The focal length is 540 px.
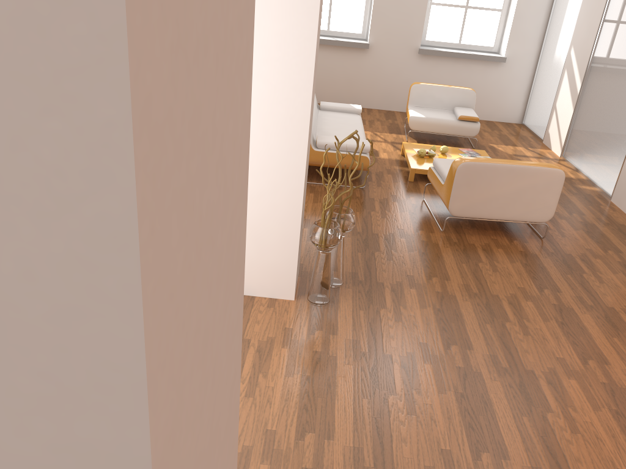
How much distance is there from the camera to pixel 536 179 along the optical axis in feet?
14.5

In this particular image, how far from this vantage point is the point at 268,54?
2833 mm

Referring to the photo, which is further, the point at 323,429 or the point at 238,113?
the point at 323,429

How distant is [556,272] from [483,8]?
226 inches

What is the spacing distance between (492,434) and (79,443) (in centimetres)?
247

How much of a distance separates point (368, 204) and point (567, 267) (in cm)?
177

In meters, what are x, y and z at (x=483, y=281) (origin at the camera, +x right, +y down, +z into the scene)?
(1.24, 0.34, 3.92)

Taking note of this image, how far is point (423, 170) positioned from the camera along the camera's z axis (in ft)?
18.6

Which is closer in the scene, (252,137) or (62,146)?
(62,146)

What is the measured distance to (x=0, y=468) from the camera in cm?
50

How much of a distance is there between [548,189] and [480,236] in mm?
655

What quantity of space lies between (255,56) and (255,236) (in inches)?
41.2

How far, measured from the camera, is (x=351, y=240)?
171 inches

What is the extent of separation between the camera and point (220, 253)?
28.4 inches

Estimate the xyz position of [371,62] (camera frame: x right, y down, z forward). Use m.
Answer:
(0.93, -2.70, 8.52)

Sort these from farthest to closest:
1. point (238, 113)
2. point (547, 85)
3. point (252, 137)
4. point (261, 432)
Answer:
point (547, 85)
point (252, 137)
point (261, 432)
point (238, 113)

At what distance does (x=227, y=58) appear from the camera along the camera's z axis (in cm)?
63

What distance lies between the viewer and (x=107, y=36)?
1.09ft

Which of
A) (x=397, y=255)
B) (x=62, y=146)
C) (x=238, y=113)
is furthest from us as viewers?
(x=397, y=255)

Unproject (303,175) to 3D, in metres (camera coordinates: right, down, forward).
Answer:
(-0.05, -0.34, 3.11)

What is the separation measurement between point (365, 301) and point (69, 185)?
127 inches

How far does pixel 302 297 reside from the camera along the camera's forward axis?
138 inches

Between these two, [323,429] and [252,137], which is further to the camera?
[252,137]
